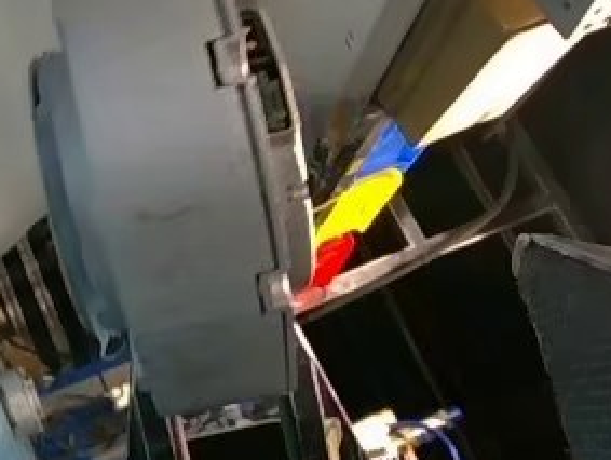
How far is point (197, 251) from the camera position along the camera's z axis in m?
0.116

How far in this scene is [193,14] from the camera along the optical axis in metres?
0.104

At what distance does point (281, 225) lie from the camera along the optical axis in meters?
0.119

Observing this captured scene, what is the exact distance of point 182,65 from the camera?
0.334 feet

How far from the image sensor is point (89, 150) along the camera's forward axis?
102mm

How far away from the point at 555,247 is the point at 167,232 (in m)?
0.047

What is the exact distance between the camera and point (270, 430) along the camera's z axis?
20.8cm

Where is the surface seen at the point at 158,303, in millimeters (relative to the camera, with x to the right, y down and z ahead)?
(-20, 10, 117)

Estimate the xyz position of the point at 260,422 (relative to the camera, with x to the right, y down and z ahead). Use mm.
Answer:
(-11, 46, 207)

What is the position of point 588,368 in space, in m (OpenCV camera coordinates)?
(0.029, 0.015, 0.097)

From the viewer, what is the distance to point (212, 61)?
102 mm

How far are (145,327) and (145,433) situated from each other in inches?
3.41

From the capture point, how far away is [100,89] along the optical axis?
0.332ft

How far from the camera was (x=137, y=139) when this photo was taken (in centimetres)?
10.2
